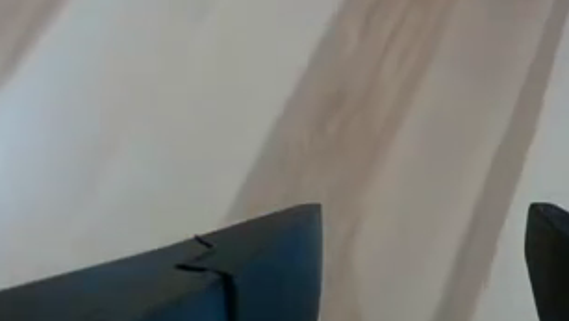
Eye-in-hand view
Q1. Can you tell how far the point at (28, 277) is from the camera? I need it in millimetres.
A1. Approximately 213 millimetres.

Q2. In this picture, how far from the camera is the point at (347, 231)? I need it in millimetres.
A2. Around 238 millimetres.

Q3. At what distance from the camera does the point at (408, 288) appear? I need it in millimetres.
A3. Roughly 239 millimetres from the viewpoint.

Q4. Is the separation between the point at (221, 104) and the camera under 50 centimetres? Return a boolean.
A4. True

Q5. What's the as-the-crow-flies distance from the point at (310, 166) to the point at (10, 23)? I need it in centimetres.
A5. About 11.9 centimetres apart.

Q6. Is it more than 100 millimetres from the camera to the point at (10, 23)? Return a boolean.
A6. True

